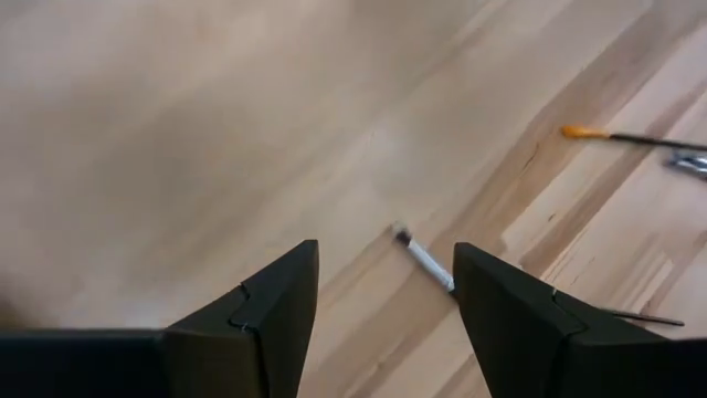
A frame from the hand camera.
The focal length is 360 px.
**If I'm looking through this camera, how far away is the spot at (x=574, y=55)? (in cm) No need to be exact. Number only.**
25

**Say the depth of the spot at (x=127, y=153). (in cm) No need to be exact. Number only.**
17

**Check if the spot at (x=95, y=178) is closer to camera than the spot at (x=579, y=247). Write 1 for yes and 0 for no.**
1

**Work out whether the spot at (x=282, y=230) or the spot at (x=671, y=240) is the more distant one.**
spot at (x=671, y=240)

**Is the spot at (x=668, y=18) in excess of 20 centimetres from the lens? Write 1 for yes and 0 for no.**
1

